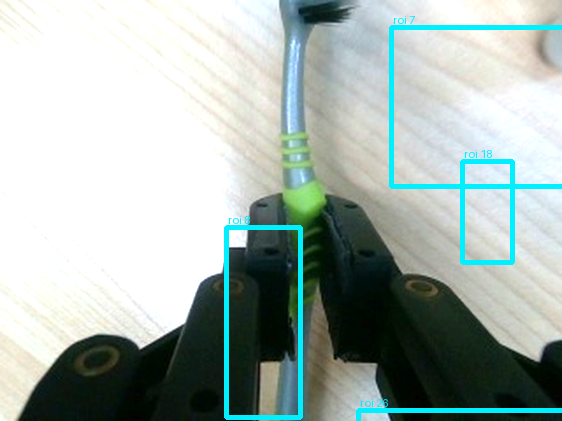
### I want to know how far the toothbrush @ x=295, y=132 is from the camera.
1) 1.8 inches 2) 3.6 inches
2

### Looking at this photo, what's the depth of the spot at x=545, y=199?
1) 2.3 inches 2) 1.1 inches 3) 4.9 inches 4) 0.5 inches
3

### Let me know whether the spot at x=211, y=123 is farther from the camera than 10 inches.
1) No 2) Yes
1

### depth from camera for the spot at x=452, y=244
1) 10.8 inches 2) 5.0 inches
2

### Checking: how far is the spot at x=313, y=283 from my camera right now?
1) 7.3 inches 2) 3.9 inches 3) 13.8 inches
2

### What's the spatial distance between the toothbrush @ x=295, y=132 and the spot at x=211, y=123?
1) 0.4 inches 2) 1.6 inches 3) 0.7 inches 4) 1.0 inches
2

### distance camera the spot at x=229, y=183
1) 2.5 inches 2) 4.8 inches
2

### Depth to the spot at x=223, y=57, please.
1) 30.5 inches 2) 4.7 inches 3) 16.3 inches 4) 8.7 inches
2

